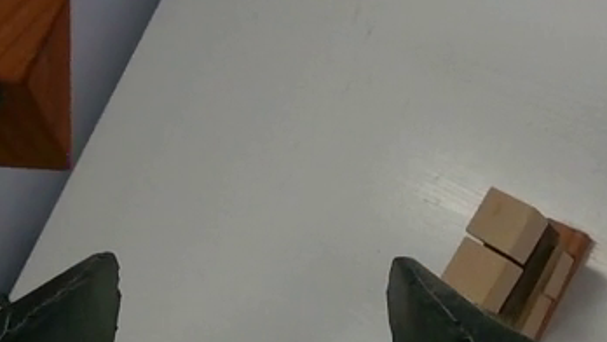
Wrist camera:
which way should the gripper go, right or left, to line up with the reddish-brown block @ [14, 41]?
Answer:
left
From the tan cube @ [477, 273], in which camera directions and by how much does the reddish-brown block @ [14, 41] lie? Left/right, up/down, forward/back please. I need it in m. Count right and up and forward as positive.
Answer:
-0.191, +0.092, -0.175
